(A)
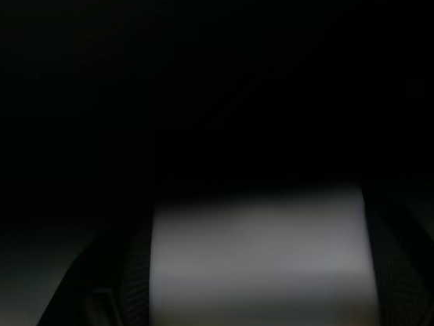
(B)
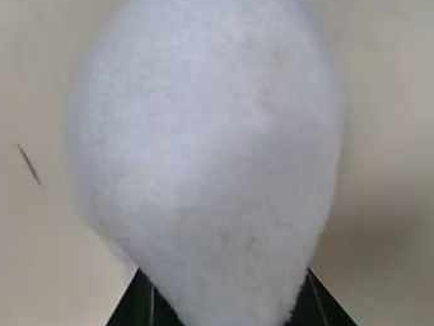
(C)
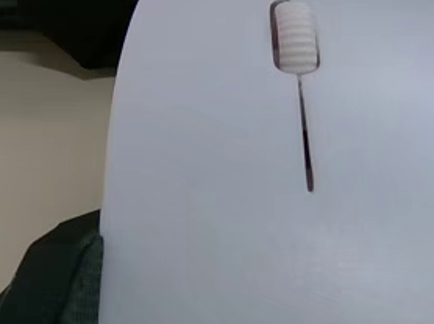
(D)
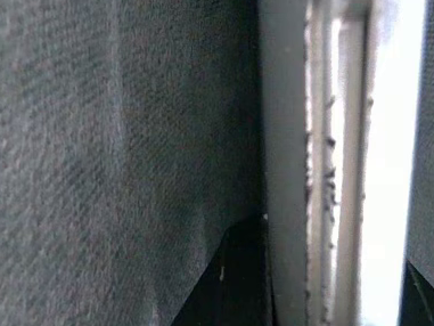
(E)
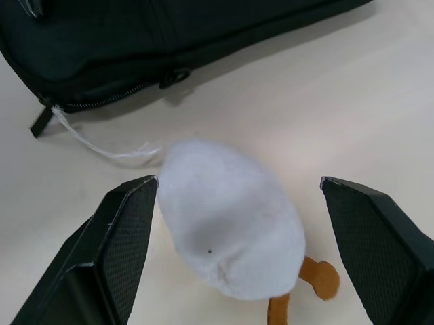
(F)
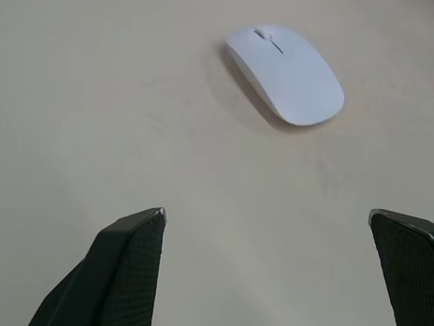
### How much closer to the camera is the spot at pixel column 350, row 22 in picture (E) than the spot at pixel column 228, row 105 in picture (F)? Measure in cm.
4.9cm

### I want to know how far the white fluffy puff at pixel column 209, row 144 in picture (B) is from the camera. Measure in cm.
6.7cm

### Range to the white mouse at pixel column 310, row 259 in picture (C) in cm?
7.8cm

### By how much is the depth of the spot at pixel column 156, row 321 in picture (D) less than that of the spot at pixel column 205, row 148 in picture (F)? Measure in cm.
14.1cm

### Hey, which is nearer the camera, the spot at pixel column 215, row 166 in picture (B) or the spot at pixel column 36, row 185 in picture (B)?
The spot at pixel column 215, row 166 in picture (B)

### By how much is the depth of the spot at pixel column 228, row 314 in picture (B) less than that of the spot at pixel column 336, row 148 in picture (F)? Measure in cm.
16.9cm

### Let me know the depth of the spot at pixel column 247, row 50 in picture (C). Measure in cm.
9.7cm

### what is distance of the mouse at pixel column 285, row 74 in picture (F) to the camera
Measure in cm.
26.5cm

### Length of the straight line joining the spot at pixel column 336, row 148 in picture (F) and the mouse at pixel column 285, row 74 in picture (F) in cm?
6.9cm

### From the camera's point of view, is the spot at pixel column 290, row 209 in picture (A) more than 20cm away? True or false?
False

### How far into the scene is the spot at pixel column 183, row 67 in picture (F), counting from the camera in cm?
28.6cm

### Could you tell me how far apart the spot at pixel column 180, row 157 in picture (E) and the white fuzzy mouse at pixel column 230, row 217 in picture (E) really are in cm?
4.0cm

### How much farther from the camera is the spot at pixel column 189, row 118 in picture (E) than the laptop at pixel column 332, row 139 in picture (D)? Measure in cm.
10.4cm

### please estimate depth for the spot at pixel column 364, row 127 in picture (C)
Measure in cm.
8.8cm

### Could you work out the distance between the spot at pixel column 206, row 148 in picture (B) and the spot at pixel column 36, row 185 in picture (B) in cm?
10.7cm

